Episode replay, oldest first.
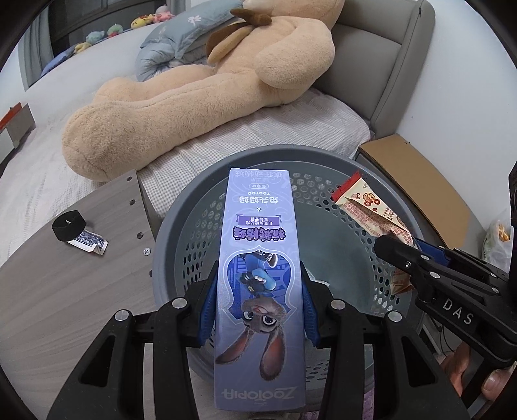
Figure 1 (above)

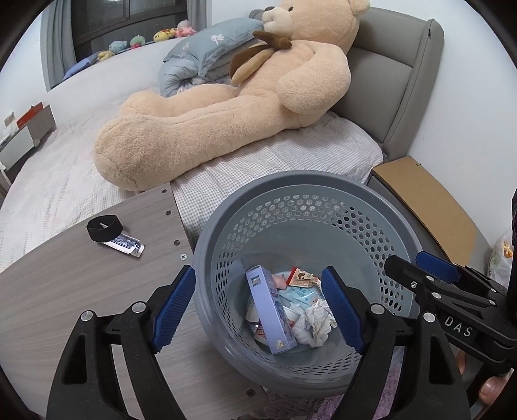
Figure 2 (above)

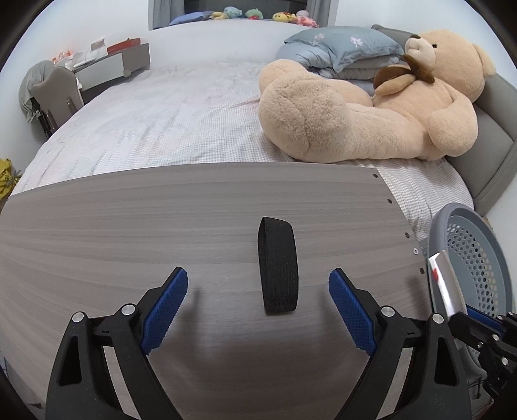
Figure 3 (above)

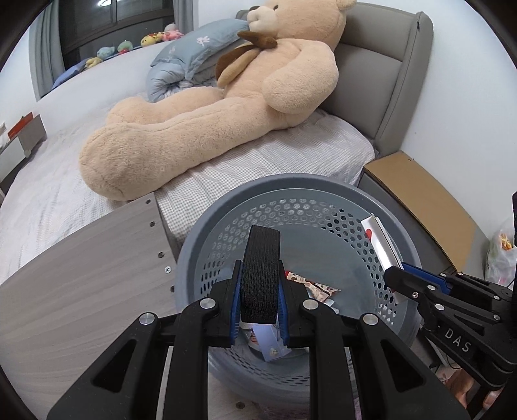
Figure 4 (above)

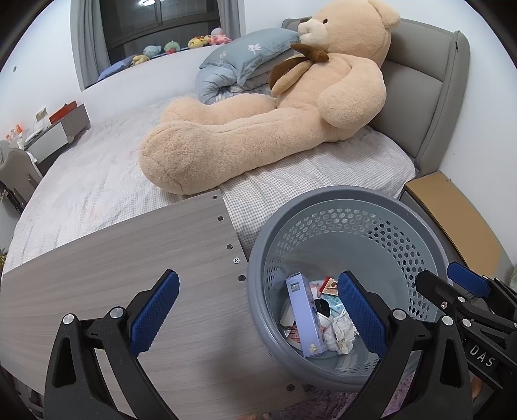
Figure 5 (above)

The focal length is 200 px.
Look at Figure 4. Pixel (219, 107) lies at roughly 45.4 centimeters from the camera.
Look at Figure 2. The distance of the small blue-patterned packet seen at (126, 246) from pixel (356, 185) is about 30.3 centimeters.
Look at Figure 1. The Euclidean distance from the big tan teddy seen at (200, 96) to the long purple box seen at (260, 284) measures 43.2 centimeters.
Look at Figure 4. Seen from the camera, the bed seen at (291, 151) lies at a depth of 53.8 centimeters.
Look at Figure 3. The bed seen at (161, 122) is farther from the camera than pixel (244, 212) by 30.0 centimeters.
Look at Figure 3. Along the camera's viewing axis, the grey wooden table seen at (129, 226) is 16.3 centimeters out.
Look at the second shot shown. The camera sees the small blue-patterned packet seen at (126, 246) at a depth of 19.2 centimeters.
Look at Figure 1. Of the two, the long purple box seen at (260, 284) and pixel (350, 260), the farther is pixel (350, 260).
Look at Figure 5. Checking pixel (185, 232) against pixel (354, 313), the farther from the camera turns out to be pixel (185, 232).
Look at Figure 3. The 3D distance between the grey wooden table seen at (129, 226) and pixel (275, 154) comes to 32.9 centimeters.
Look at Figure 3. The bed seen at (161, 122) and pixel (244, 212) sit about 48.8 centimeters from each other.
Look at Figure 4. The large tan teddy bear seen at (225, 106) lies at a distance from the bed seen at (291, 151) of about 22.3 centimeters.
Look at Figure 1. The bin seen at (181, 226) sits 17.2 centimeters from the camera.
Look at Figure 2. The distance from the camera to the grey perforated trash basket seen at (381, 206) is 23.2 centimeters.
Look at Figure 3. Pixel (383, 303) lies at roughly 13.4 centimeters from the camera.
